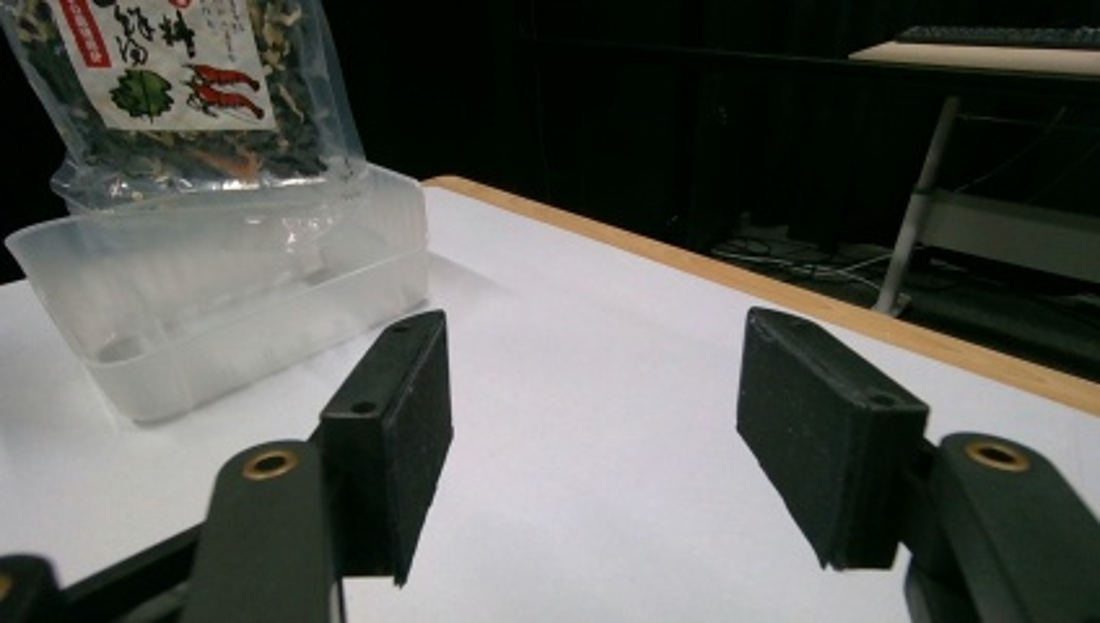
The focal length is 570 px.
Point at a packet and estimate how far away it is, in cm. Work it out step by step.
Position in the image: (188, 86)
Edge pixels: (46, 106), (339, 67)
Size in the image = sqrt((339 - 46)^2 + (106 - 67)^2) = 296 px
Real size ≈ 17.3 cm
Depth = focal length * real size / size in the image = 570 * 17.3 / 296 = 33.3 cm
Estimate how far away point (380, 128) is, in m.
1.372
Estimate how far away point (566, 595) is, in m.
0.236
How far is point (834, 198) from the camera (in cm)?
192.0
